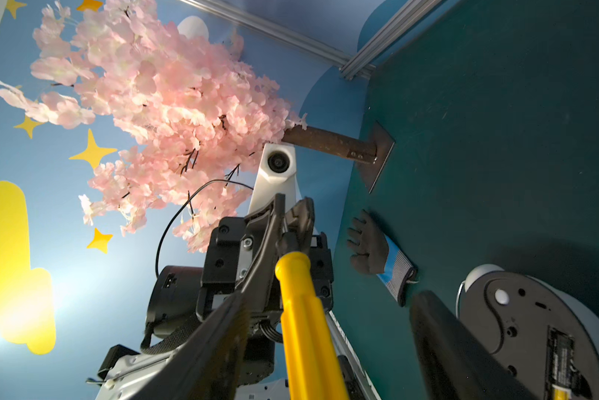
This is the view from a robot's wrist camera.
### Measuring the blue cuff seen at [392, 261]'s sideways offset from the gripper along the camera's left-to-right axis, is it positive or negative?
Positive

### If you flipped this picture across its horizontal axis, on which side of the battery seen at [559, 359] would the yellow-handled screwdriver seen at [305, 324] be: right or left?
Left

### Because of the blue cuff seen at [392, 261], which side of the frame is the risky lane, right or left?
Right

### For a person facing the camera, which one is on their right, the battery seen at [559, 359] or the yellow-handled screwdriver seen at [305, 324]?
The yellow-handled screwdriver

